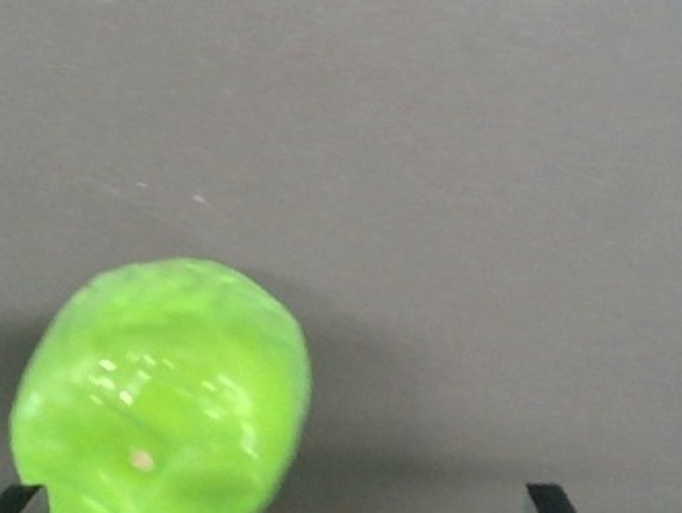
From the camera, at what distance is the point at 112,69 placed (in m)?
0.227

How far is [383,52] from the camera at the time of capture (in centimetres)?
23.2

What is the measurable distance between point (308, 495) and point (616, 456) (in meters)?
0.100

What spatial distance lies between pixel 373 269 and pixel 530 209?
0.051 m

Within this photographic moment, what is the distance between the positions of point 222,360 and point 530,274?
10.8 cm

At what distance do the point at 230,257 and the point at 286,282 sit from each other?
0.018 metres

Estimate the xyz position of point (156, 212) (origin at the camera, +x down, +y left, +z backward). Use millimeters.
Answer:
(-13, 55, -235)

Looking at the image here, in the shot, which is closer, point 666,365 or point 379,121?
point 379,121

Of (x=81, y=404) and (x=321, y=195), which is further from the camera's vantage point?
(x=321, y=195)

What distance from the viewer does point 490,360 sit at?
252mm

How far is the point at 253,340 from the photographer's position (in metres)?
0.192

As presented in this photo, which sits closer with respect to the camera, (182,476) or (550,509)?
(550,509)

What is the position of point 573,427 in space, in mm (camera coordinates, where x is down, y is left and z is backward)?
(54, -74, -258)

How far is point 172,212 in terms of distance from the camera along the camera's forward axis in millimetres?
236

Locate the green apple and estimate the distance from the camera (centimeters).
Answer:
[162,410], 17.8 centimeters

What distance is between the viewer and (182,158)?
0.764ft

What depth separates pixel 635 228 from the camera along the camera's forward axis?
0.247 m

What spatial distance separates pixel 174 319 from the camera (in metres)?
0.188
